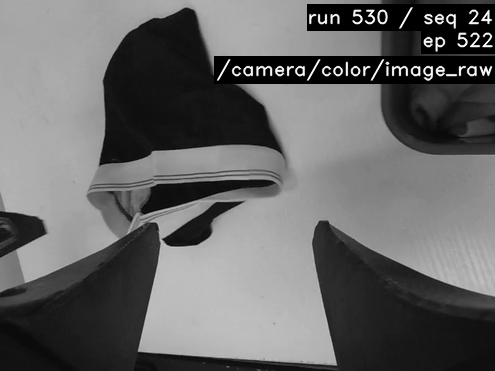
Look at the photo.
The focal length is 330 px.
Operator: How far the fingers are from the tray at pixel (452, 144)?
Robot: approx. 4.6 inches
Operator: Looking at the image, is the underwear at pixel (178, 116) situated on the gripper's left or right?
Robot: left
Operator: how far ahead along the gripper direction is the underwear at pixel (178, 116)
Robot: approx. 7.8 inches
